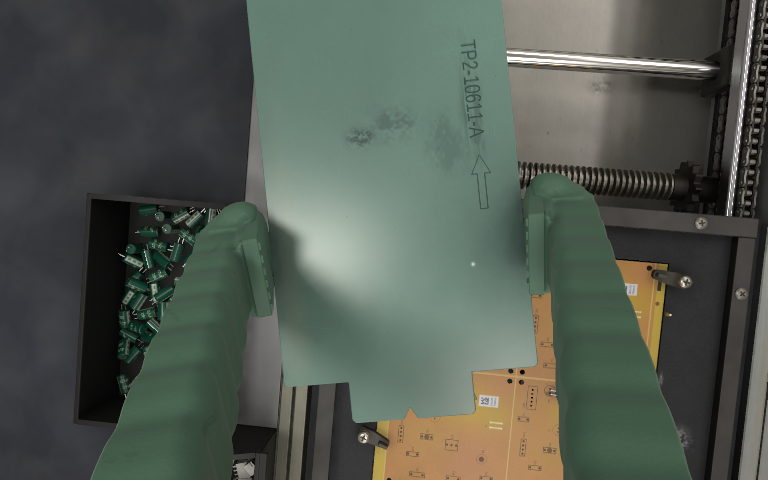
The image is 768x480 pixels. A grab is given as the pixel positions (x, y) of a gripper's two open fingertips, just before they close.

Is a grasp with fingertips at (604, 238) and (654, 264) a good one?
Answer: No

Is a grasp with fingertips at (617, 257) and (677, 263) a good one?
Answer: No

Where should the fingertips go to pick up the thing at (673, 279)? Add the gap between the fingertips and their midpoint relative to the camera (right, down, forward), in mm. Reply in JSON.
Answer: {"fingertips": [[664, 303], [672, 253]], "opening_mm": 31, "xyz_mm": [172, 23, 322]}

